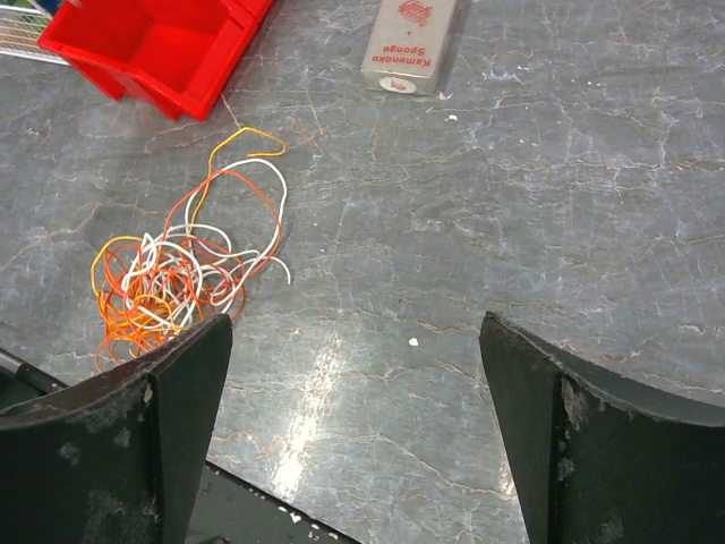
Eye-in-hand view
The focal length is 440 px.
measured depth of the spot at [223, 277] = 16 inches
measured depth of the spot at [612, 349] = 12 inches
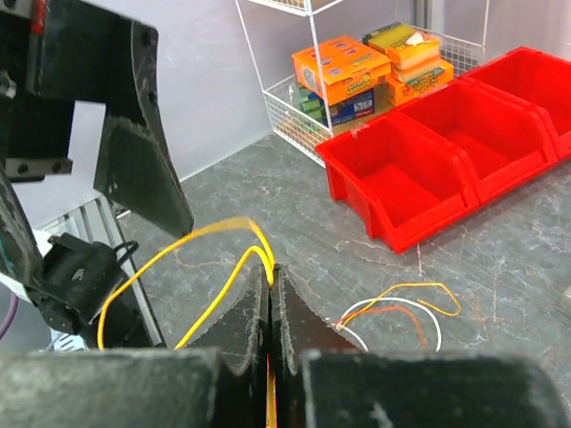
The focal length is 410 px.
measured depth of the spot at [505, 278] = 17 inches
measured depth of the spot at [29, 249] = 5 inches
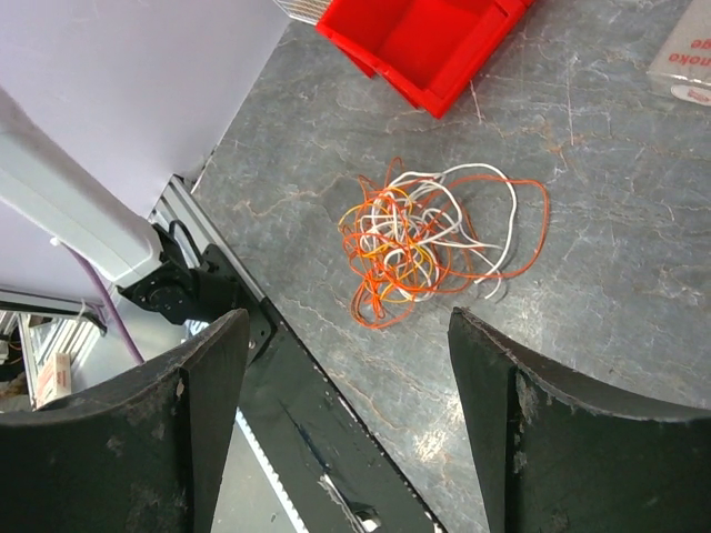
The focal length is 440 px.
measured depth of the spot at [176, 23] = 25 inches
measured depth of the spot at [563, 462] = 3 inches
